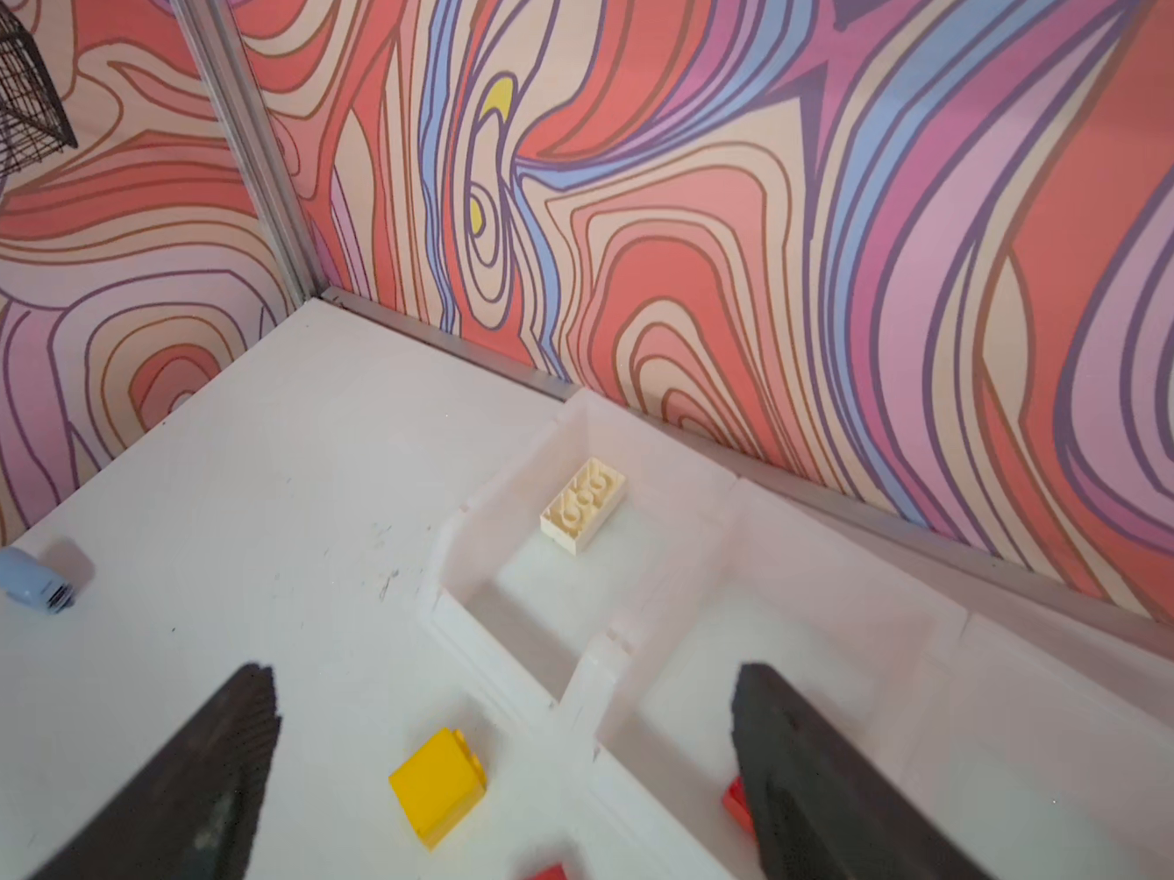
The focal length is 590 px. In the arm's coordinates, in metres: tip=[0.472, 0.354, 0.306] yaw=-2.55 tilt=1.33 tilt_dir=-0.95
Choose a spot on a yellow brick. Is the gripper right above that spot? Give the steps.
Yellow brick: pixel (437, 784)
Where the gripper would land: below the image
Offset right in the image ≈ -0.059 m
Offset up in the image ≈ 0.065 m
Image right, in the arm's axes = (cos(yaw), sin(yaw)) = (cos(-2.55), sin(-2.55)) = (-0.830, -0.558)
Image up, in the arm's axes = (-sin(yaw), cos(yaw)) = (0.558, -0.830)
Move = offset right · image right + offset up · image up = -0.059 · (-0.830, -0.558) + 0.065 · (0.558, -0.830) = (0.085, -0.021) m
Target = tip + move = (0.472, 0.354) + (0.085, -0.021) = (0.557, 0.333) m
Distance to move = √(0.085² + (-0.021)²) = 0.088 m
Lined up (within 0.02 m)? 0.088 ≥ 0.02, so no
